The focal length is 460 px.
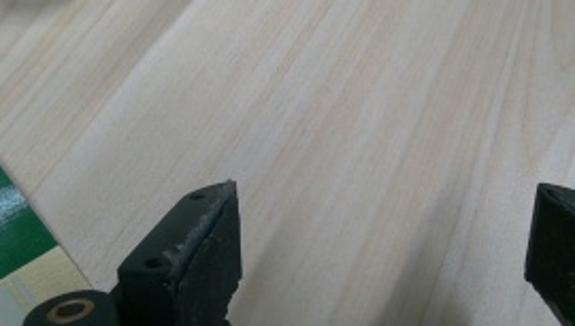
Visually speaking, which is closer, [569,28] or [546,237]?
[546,237]

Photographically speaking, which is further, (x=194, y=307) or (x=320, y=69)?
(x=320, y=69)

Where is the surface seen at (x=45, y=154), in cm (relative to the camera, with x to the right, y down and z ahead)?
(-6.4, -0.2, 13.3)

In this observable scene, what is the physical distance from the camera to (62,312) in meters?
0.067

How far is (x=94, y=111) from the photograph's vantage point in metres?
0.139

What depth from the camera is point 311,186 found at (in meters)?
0.130

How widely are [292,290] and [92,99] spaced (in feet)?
0.259

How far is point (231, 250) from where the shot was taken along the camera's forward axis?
9.1cm

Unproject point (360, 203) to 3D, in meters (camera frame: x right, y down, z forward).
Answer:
(0.021, 0.011, 0.128)

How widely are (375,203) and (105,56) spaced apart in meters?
0.091

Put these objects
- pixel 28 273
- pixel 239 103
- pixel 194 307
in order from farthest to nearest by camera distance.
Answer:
pixel 239 103, pixel 28 273, pixel 194 307

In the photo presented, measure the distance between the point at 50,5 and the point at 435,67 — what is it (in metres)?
0.122

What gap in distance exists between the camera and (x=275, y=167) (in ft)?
0.435

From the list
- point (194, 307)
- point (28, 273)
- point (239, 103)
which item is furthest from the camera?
point (239, 103)

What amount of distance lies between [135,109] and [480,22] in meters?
0.116

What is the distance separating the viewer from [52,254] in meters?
0.120

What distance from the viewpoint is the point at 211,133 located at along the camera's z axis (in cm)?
13.7

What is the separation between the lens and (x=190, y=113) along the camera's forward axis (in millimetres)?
139

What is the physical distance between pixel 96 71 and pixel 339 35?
7.4cm

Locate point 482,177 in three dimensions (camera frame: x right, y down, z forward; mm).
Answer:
(58, 4, 132)

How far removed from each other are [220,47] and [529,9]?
4.31 inches

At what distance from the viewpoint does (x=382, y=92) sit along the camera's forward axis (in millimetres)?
143

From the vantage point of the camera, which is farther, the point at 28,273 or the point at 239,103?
the point at 239,103
